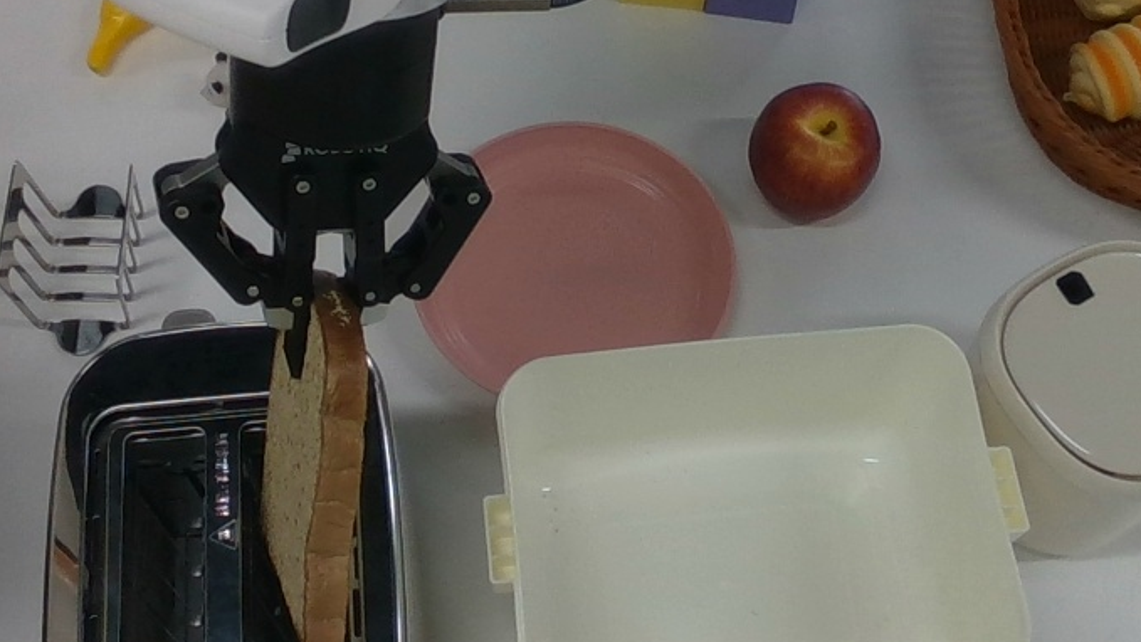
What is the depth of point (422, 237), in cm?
60.7
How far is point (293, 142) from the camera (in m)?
0.536
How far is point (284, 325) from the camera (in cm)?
61.5
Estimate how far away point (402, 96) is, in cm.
53.8
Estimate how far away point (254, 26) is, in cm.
45.2
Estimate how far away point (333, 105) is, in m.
0.526
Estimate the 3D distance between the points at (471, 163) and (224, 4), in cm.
17.2
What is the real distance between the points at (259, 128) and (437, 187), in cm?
8.5
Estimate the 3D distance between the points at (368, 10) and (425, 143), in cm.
9.0
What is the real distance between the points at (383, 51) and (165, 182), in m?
0.110
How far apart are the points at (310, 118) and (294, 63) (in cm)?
2.1
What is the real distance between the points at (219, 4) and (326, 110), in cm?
8.0
